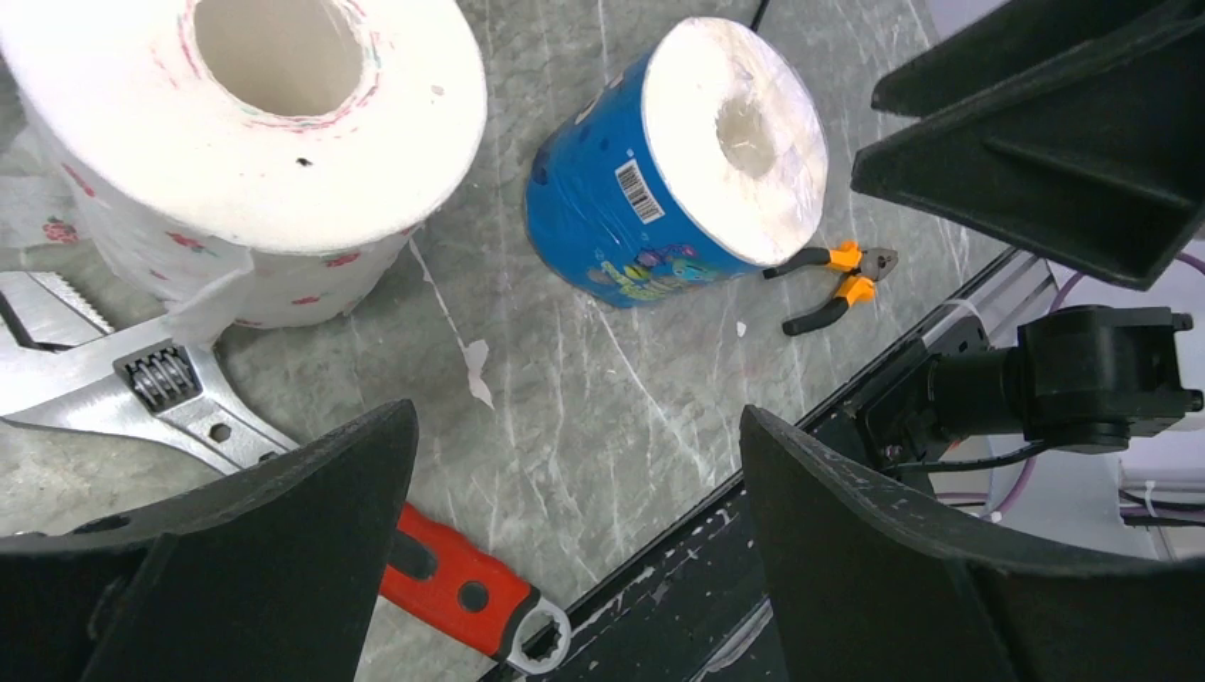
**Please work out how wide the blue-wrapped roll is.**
100 mm

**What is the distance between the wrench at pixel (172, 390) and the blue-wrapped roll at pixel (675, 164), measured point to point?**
202 mm

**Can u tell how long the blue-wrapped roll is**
148 mm

